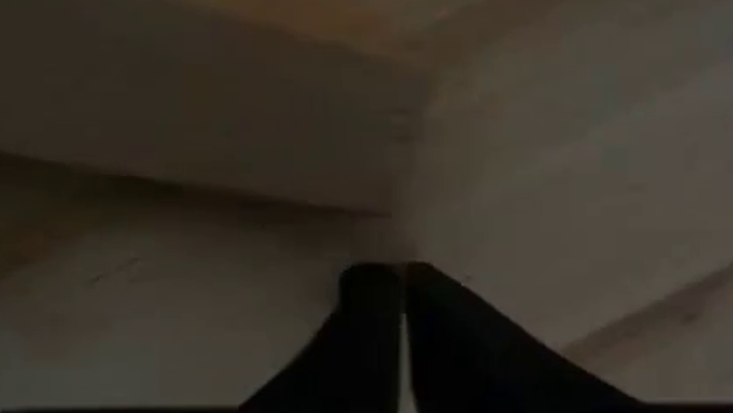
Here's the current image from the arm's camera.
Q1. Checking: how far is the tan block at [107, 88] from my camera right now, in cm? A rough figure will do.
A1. 8cm.

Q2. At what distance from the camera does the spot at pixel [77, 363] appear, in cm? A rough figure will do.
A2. 10cm.

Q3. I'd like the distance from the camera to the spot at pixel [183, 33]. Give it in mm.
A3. 77mm.

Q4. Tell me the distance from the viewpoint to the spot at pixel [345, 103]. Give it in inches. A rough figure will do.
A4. 3in.

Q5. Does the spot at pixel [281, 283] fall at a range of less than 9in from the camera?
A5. Yes.

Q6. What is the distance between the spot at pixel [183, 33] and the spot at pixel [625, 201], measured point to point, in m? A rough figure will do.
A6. 0.09m.

